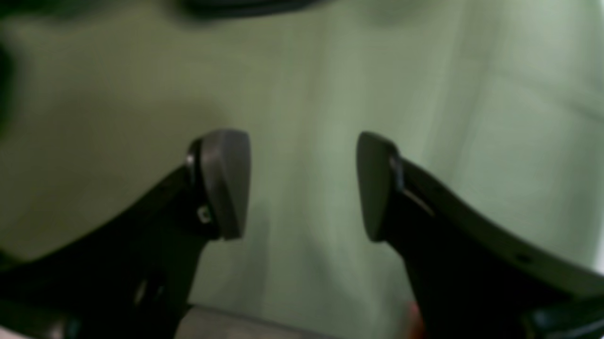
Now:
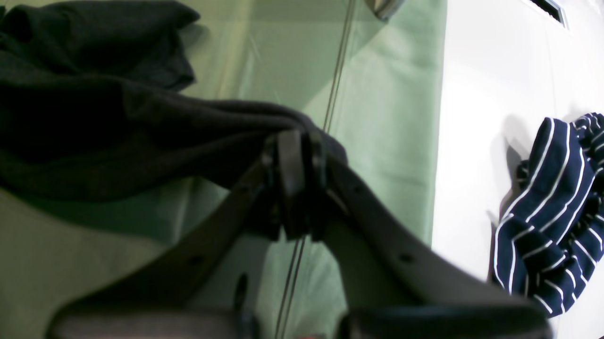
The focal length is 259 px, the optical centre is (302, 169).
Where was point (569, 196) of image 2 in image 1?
out of view
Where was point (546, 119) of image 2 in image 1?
out of view
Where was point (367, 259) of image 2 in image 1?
on the gripper
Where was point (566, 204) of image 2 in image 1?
out of view
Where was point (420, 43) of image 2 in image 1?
out of view
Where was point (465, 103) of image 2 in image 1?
out of view
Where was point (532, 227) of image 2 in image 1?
out of view
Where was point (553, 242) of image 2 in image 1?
out of view
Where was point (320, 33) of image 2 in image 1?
out of view
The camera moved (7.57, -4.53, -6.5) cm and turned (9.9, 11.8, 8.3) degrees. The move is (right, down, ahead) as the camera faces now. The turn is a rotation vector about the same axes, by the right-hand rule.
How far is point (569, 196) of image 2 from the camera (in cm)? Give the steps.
Same point in image 1: out of view, so can't triangulate
Depth ≈ 35.2 cm
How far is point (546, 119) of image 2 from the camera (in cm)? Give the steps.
Same point in image 1: out of view, so can't triangulate
Depth ≈ 37.2 cm
